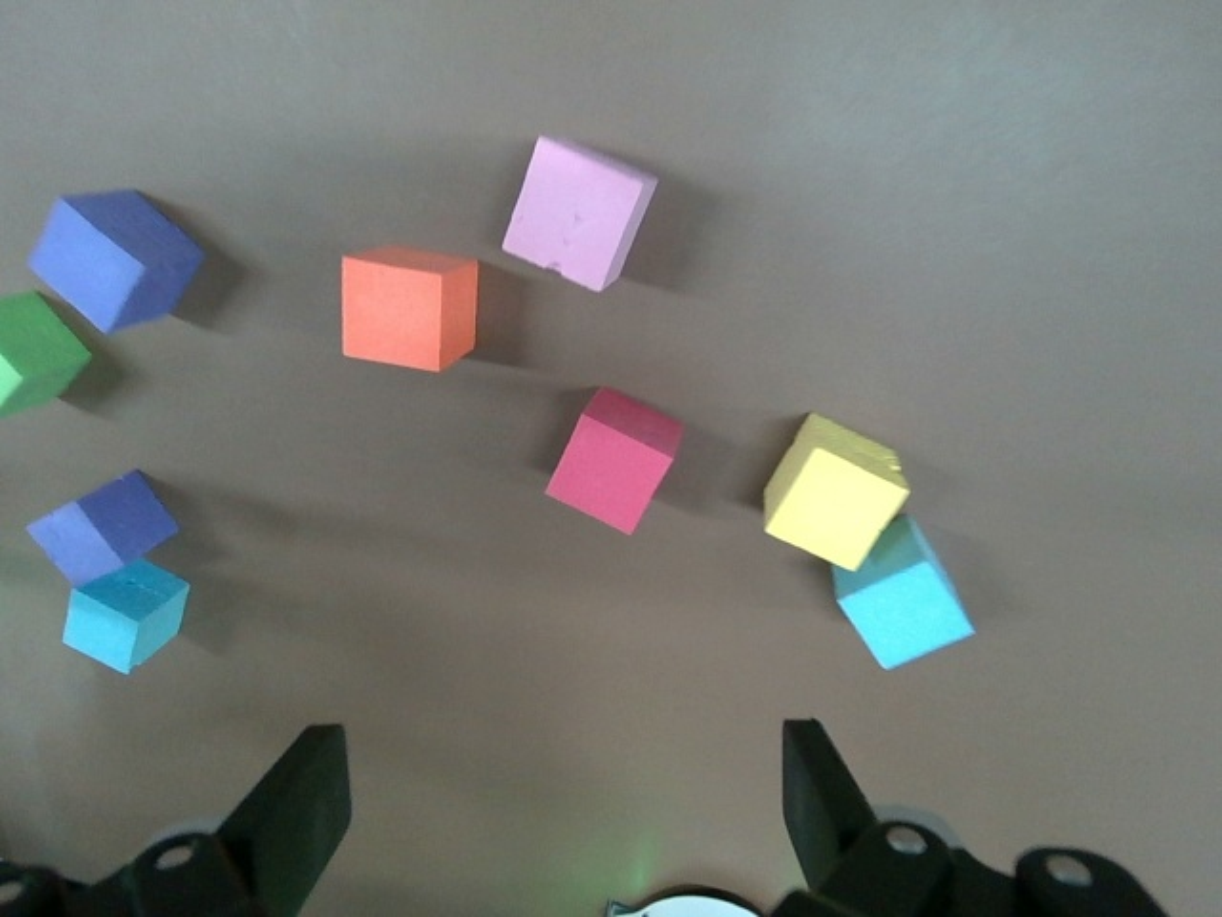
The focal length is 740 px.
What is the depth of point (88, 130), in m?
0.482
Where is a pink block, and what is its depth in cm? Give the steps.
Position in the image: (583, 201)
Edges: (521, 190), (632, 236)
Size in the image = √((632 − 521)² + (236 − 190)²) = 120 px
Real size ≈ 6.4 cm
Depth = focal length × real size / size in the image = 740 × 6.4 / 120 = 39.5 cm
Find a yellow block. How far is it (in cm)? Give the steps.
Position in the image: (837, 488)
Edges: (806, 550), (863, 438)
Size in the image = √((863 − 806)² + (550 − 438)²) = 126 px
Real size ≈ 7.8 cm
Depth = focal length × real size / size in the image = 740 × 7.8 / 126 = 45.8 cm
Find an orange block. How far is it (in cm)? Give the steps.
Position in the image: (409, 297)
Edges: (342, 305), (476, 311)
Size in the image = √((476 − 342)² + (311 − 305)²) = 134 px
Real size ≈ 8.0 cm
Depth = focal length × real size / size in the image = 740 × 8.0 / 134 = 44.2 cm
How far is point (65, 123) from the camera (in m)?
0.483
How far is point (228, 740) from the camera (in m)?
0.689
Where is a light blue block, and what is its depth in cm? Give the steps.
Position in the image: (902, 602)
Edges: (853, 624), (943, 570)
Size in the image = √((943 − 853)² + (624 − 570)²) = 105 px
Real size ≈ 6.2 cm
Depth = focal length × real size / size in the image = 740 × 6.2 / 105 = 43.7 cm
